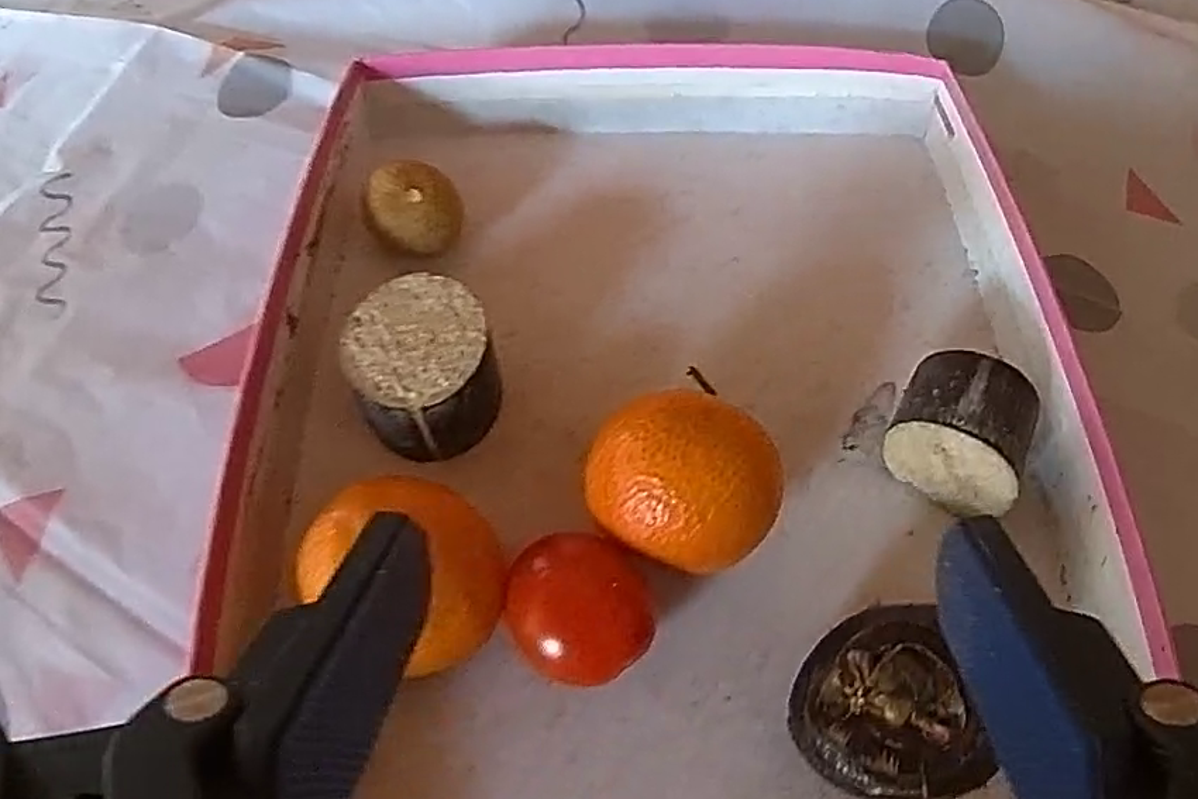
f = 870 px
Which way should the camera pan to bring the small tan fruit at (413, 203) to the centre of the view, left or right?
Left
Is it untrue that the red tomato at (579, 606) is not right of the dark round fruit at (888, 703)?
No
Poking the dark round fruit at (888, 703) so it drifts toward the red tomato at (579, 606): left or right side, as the camera sees it?
Right
Which side border of the image, left or right, has less space between it and the small tan fruit at (413, 203)?
Left
